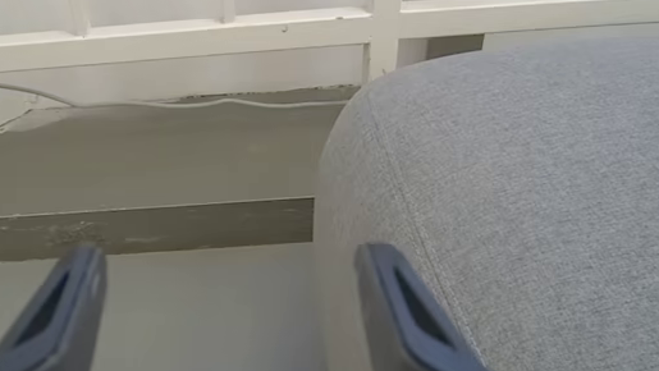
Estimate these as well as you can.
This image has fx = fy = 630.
is the camera less than 62 centimeters away from the spot at pixel column 407, row 183 Yep
which is deeper the spot at pixel column 277, row 64 or the spot at pixel column 179, row 27 The spot at pixel column 277, row 64
Checking: how far is the spot at pixel column 147, row 31 from my camera right now? 80.7 centimeters
